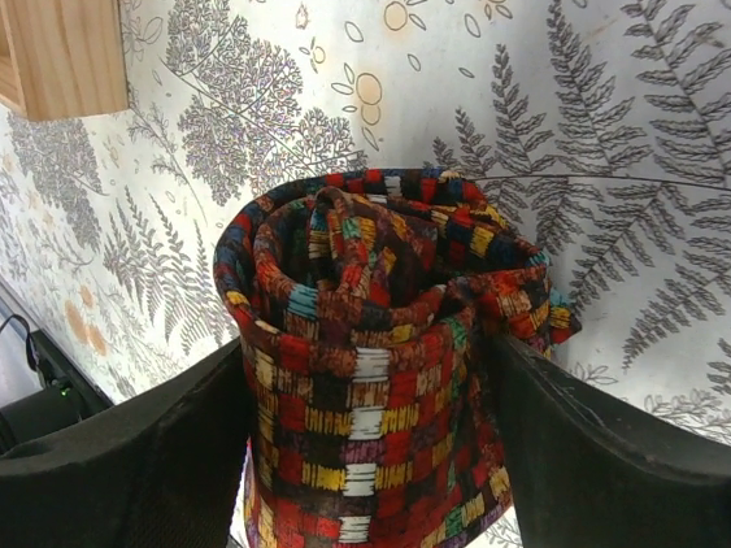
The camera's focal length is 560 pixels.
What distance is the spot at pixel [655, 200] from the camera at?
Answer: 5.1in
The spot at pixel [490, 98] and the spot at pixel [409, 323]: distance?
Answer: 2.9in
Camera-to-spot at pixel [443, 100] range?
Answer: 6.4in
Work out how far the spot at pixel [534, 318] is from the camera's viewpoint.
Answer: 5.3in
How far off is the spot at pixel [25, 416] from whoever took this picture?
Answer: 19.1in
